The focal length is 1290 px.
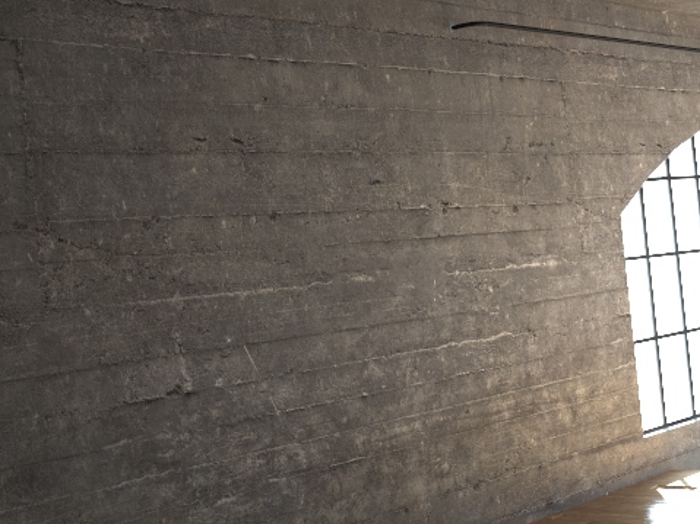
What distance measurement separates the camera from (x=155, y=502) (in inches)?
177

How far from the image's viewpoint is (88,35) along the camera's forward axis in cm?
442

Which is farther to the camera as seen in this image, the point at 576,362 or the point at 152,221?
the point at 576,362

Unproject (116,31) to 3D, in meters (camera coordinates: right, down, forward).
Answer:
(-0.80, -0.80, 4.50)

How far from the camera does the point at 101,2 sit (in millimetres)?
4468

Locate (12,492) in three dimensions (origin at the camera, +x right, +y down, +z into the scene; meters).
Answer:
(-1.02, 0.70, 4.13)

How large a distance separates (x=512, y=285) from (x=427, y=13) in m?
1.31

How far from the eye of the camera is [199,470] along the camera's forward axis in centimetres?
463

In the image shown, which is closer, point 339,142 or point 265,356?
point 265,356

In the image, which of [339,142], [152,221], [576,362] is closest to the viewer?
[152,221]

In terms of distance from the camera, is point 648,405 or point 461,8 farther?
point 648,405

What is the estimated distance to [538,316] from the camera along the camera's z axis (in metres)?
6.07

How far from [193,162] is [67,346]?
2.69 ft

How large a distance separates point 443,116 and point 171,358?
1801mm

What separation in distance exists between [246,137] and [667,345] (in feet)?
99.9

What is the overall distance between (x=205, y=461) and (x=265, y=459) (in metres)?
0.27

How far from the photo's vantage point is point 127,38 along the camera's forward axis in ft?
14.9

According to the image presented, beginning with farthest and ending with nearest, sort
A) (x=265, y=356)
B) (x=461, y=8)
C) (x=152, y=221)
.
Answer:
(x=461, y=8) → (x=265, y=356) → (x=152, y=221)

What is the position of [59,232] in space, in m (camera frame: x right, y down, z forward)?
(-0.93, -0.10, 4.30)

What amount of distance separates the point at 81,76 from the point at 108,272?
66 centimetres

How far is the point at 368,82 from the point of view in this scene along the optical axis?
537 centimetres

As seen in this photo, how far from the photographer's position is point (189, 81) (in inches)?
185

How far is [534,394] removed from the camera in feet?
19.7
